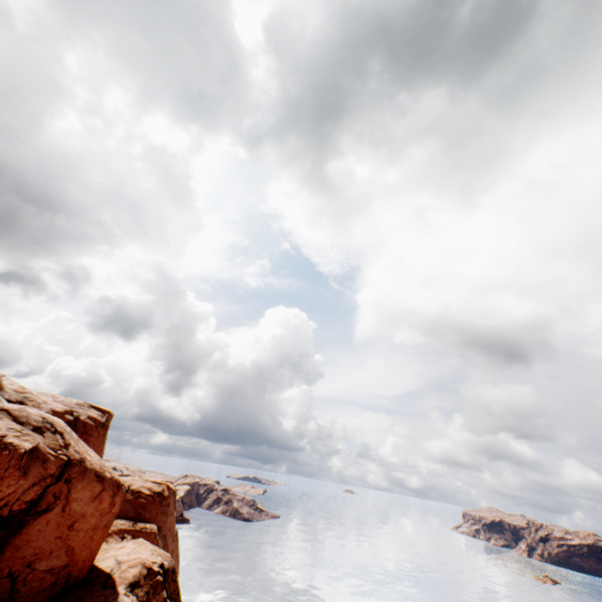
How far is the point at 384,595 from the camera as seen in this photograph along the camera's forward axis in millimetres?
72312

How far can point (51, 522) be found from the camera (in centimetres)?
2359

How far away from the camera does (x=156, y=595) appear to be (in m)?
26.0

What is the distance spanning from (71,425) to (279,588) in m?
65.1

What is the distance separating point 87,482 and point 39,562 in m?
5.46

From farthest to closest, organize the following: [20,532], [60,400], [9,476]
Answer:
[60,400], [20,532], [9,476]

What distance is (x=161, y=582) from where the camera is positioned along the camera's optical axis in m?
27.2

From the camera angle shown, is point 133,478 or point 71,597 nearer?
point 71,597

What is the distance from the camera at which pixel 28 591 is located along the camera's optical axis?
71.8 feet

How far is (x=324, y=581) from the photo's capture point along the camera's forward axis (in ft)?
246

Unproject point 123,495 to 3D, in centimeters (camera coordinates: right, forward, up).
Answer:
(-1759, 2986, -1927)

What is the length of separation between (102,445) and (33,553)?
1404 cm

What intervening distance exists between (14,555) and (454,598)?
101 m

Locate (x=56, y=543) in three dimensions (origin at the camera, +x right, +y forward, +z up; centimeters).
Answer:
(-1923, 2372, -1909)

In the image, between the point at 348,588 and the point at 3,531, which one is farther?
the point at 348,588

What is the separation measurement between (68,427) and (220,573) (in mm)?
65739

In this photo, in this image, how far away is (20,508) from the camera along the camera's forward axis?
21.3 metres

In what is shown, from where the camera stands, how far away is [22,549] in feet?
71.8

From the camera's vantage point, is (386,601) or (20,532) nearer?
(20,532)

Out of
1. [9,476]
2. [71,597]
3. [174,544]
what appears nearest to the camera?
[9,476]

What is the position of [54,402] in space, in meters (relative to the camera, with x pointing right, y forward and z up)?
(-26.76, 32.62, -10.96)

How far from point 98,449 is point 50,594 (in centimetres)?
1342

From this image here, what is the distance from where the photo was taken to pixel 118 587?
24969 millimetres
